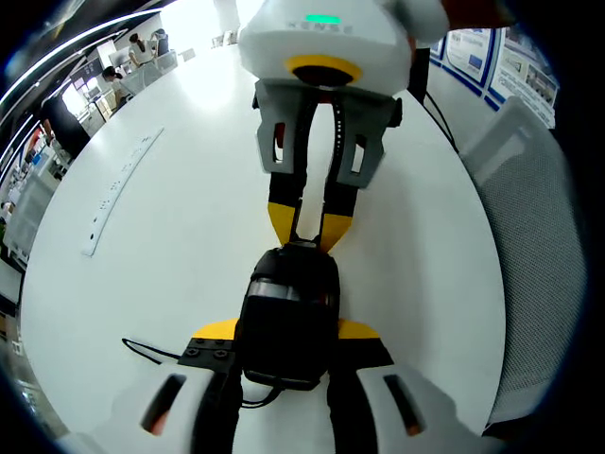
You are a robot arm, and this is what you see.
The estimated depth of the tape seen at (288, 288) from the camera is 8.3 centimeters.
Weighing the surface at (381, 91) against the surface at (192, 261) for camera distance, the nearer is the surface at (381, 91).
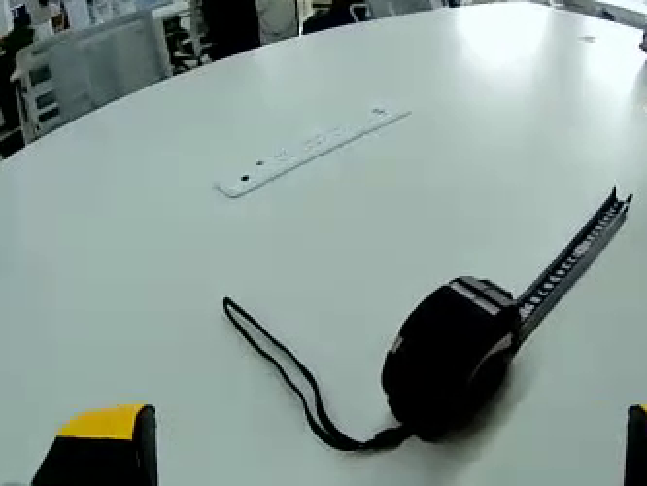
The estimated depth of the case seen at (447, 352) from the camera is 18.6 centimeters.
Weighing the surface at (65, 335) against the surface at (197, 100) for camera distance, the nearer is the surface at (65, 335).
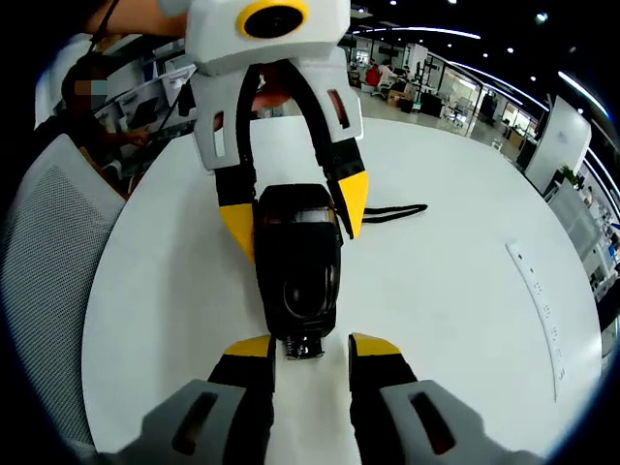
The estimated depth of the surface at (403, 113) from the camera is 316.9 centimeters.
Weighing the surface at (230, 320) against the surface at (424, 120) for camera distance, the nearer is the surface at (230, 320).
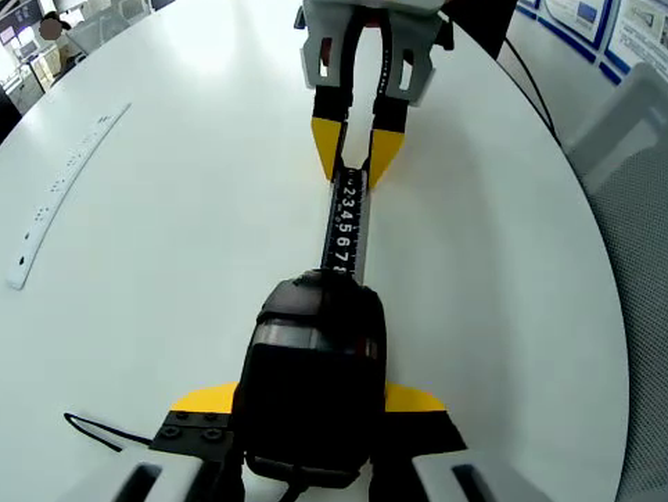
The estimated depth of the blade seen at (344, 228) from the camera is 18.9 centimeters.
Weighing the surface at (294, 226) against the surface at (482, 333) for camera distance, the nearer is the surface at (482, 333).
